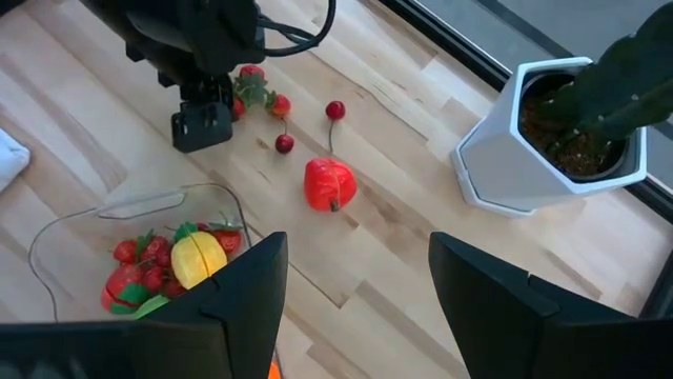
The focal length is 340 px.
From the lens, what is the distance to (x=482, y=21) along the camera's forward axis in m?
1.643

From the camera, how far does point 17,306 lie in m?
0.352

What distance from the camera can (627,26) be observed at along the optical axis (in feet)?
5.596

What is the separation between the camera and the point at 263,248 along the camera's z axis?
3.57 inches

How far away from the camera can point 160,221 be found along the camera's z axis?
0.388m

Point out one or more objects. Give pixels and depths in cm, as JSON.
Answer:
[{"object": "red fruit", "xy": [330, 183], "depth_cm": 36.8}]

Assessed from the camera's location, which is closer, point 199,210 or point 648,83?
point 648,83

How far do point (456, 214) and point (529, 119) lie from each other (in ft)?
0.466

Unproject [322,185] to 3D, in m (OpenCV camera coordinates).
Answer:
(-0.014, -0.002, 0.368)

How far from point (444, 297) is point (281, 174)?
337 millimetres

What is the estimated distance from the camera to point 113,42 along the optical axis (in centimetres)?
44.4

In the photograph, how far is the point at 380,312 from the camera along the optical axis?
0.383 metres

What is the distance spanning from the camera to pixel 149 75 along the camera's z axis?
0.436 meters

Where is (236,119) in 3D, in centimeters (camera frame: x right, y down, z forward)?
(-11.9, -8.1, 41.2)

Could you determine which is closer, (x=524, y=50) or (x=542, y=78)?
(x=542, y=78)

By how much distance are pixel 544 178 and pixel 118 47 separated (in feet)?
1.705

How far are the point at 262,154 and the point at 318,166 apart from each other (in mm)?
85

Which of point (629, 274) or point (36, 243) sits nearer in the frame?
point (36, 243)
